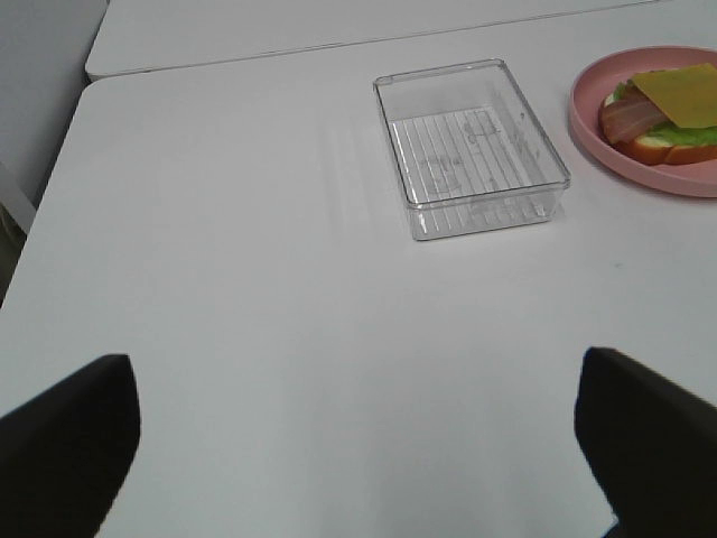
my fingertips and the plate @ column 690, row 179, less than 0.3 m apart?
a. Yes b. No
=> b. No
